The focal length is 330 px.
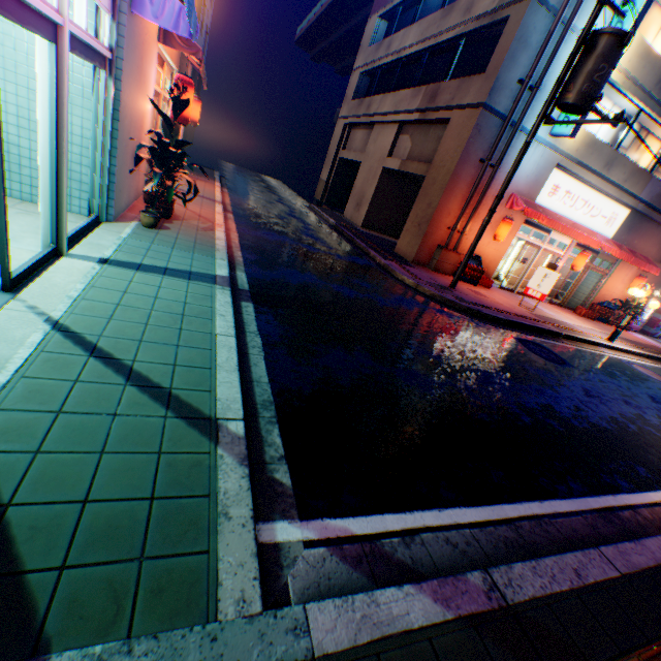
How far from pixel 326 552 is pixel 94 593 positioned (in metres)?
1.34

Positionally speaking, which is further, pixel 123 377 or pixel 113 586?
pixel 123 377

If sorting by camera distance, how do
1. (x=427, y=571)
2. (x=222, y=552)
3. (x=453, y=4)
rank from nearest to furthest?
(x=222, y=552), (x=427, y=571), (x=453, y=4)

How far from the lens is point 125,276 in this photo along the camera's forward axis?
171 inches

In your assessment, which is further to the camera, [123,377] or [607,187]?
[607,187]

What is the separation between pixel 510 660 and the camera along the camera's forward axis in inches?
74.2

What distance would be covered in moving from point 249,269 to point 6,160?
3.99m

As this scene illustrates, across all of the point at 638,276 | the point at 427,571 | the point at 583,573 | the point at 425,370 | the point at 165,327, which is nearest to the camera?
the point at 427,571

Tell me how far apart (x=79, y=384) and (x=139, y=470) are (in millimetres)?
965

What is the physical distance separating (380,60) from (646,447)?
22.6 m

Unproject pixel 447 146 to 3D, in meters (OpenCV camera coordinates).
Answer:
(4.47, -7.03, 12.60)

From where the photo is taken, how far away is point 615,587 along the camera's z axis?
2.59 m

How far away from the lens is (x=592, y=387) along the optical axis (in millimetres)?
7723

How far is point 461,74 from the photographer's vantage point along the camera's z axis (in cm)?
1357

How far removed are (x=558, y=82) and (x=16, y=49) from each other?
11.8m

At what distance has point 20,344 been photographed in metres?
2.71

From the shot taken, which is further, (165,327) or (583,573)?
(165,327)

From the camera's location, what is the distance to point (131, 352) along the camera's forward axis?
10.1 feet

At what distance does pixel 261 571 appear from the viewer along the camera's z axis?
2.03 metres

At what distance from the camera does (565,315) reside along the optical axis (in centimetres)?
1562

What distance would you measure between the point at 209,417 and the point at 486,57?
53.0ft

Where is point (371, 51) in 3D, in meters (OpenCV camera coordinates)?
(2.57, -17.59, 20.81)

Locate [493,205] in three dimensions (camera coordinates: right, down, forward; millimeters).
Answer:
(5172, -3990, 10508)
